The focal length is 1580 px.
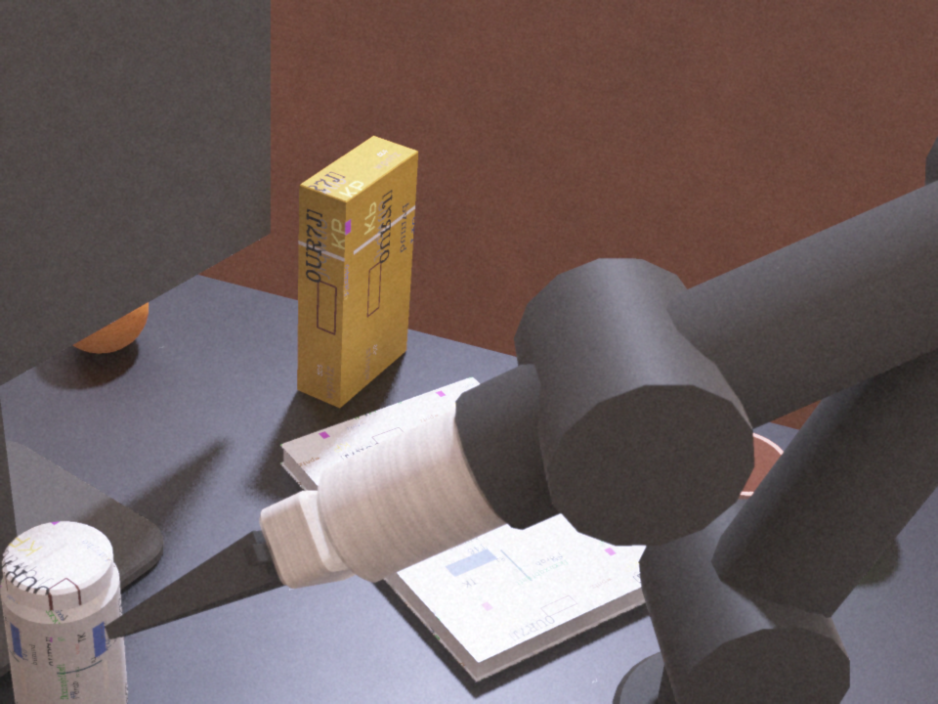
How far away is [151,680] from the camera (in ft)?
3.008

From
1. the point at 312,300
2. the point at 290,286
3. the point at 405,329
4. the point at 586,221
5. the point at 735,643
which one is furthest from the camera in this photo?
the point at 290,286

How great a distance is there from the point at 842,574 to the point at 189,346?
0.585 m

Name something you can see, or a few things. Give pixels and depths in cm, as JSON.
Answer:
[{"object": "box", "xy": [355, 269], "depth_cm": 108.8}]

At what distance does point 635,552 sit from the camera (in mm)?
1011

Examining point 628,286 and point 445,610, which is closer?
point 628,286

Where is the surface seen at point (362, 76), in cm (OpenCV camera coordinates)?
(-10.5, -26.9, 154.1)

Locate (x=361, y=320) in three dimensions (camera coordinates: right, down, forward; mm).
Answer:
(-77, -23, 1122)

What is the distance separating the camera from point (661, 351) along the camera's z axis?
0.660 metres

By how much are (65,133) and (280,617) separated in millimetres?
316

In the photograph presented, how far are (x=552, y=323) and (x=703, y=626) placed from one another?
19.2 centimetres

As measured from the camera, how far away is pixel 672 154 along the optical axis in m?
1.474

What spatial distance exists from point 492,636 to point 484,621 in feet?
0.043

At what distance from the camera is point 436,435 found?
709 millimetres

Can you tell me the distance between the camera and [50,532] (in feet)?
2.762

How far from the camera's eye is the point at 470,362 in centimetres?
120.1

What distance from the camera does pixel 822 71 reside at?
1384mm
